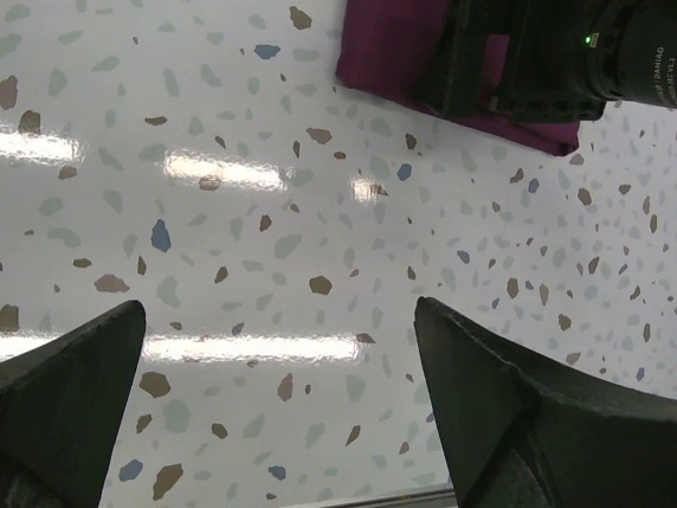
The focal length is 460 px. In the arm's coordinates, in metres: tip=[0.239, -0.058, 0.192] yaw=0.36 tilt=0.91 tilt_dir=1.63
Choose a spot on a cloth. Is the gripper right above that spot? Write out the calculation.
Cloth: pixel (393, 21)
Spot straight below the gripper: (196, 265)
Gap right in the image ~ 0.139 m
Gap up in the image ~ 0.181 m
Image right, in the arm's axes = (cos(yaw), sin(yaw)) = (cos(0.36), sin(0.36)) = (0.936, 0.352)
Image up, in the arm's axes = (-sin(yaw), cos(yaw)) = (-0.352, 0.936)
Move = gap right * image right + gap up * image up = 0.139 * (0.936, 0.352) + 0.181 * (-0.352, 0.936) = (0.066, 0.218) m
Target = tip + move = (0.239, -0.058) + (0.066, 0.218) = (0.305, 0.160) m
Length of the move = sqrt(0.066**2 + 0.218**2) = 0.228 m
Lined up (within 0.02 m)? 0.228 >= 0.02, so no
